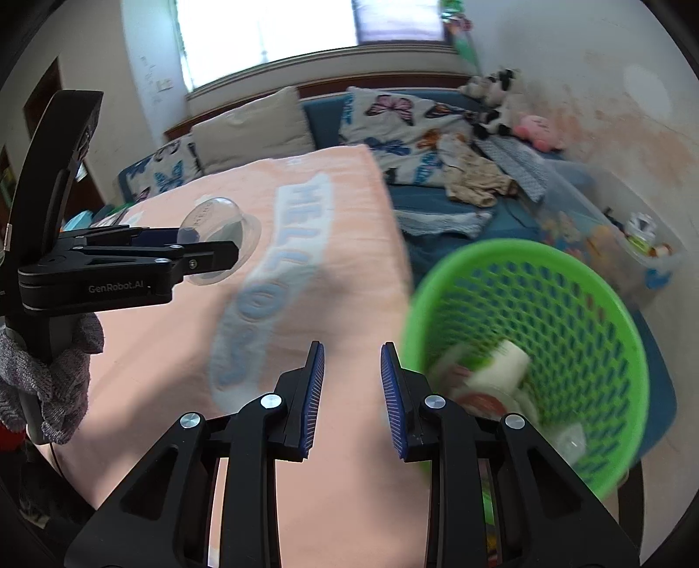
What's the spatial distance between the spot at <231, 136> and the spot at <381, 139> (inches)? 27.2 in.
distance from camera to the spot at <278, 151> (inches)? 42.6 in.
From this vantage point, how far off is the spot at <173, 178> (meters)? 1.117 m.
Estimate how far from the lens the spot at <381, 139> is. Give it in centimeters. 103.5 cm.
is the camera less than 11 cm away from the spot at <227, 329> No.
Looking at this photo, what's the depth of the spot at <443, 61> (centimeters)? 135.4 cm.
